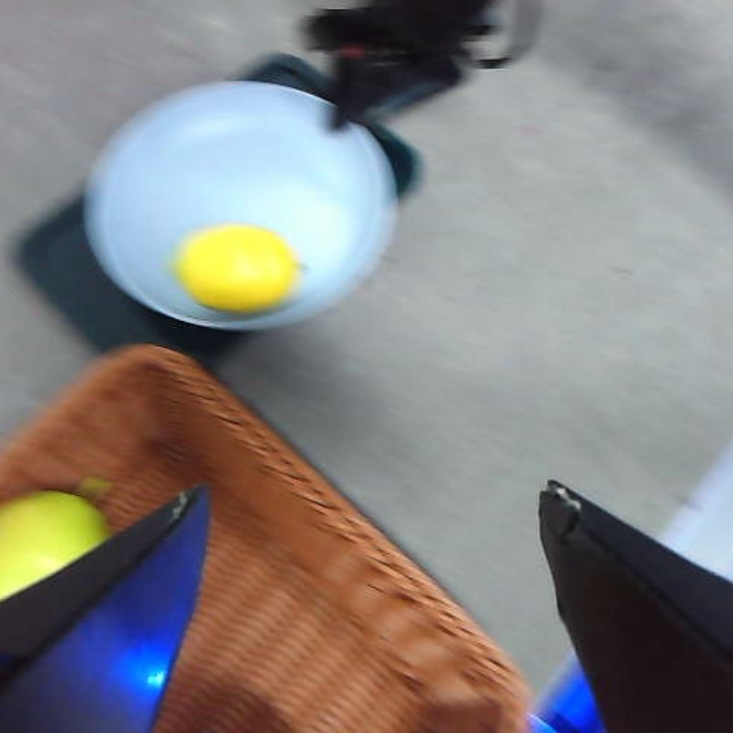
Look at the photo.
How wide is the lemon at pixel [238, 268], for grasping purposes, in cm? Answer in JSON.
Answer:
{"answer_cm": 5.5}
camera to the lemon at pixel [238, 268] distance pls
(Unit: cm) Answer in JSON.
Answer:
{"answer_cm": 43.0}
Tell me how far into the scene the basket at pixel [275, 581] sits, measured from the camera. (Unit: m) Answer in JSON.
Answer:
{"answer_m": 0.406}
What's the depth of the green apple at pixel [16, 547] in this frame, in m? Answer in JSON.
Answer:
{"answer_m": 0.339}
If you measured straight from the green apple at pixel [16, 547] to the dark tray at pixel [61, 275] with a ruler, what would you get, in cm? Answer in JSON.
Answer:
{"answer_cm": 22.2}
